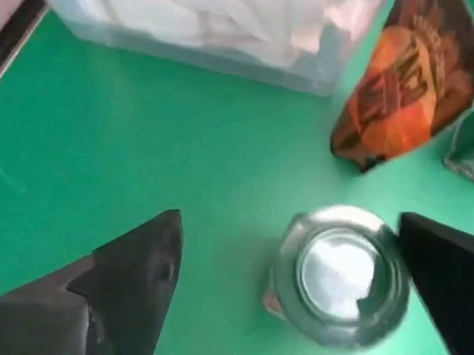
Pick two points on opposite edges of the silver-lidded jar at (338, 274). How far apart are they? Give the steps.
Actual size ≈ 4.1 cm
Edges: (280, 245), (406, 308)
Size in the image = √((406 - 280)² + (308 - 245)²) = 141 px
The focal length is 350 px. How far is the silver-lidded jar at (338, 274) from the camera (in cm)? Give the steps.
Distance = focal length · actual size / size in the image = 350 · 4.1 / 141 = 10.2 cm
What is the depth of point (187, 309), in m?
0.204
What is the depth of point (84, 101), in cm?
25.0
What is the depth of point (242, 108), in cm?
25.0
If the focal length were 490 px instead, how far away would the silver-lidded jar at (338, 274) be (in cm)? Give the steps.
Distance = focal length · actual size / size in the image = 490 · 4.1 / 141 = 14.2 cm
